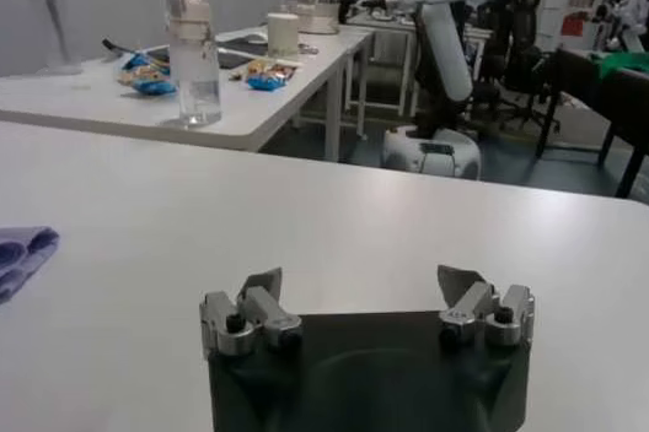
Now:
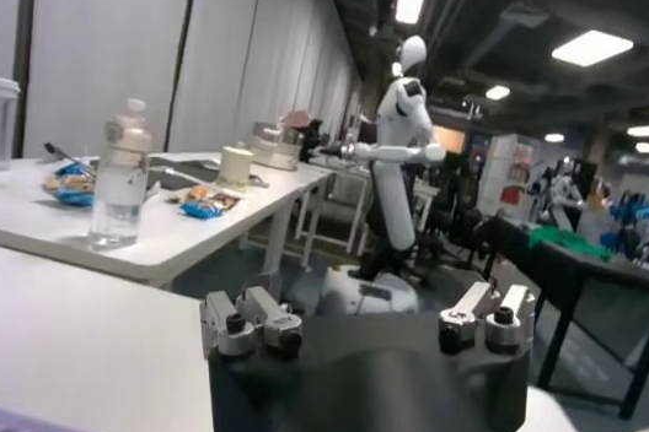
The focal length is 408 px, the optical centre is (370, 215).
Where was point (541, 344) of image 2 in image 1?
[610, 183]
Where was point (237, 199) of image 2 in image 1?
[294, 68]
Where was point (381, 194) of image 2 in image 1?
[432, 43]
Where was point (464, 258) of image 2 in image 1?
[522, 104]
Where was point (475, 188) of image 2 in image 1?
[532, 22]
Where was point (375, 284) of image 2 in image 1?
[435, 140]
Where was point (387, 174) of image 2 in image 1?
[437, 19]
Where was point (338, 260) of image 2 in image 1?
[393, 124]
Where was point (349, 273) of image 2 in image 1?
[407, 133]
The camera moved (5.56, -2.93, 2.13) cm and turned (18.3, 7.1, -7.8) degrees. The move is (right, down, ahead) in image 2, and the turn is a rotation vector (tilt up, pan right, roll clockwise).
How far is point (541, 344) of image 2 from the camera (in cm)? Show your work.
Same point in image 1: (610, 183)
Lens distortion: small
With the camera's turn undone = (610, 183) rotated by (-18.3, -7.1, 7.8) degrees = (547, 342)
Parallax in x = 547 − 541 = 6 px, too small to triangulate
Depth ≈ 282.2 cm
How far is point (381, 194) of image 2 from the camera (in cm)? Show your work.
Same point in image 1: (432, 43)
Lens distortion: small
With the camera's turn undone = (432, 43) rotated by (-18.3, -7.1, 7.8) degrees = (390, 189)
Parallax in x = 390 − 381 = 9 px, too small to triangulate
Depth ≈ 219.0 cm
